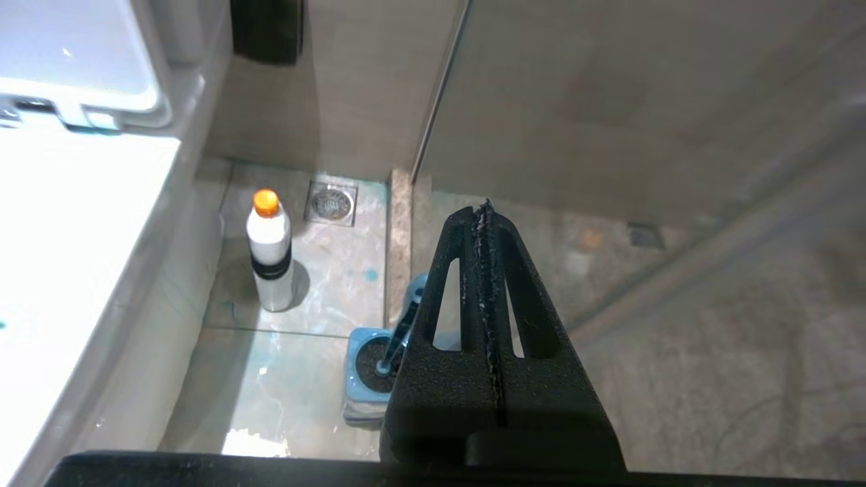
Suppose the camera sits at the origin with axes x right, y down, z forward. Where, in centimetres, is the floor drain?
[-21.6, -7.9, 89.3]
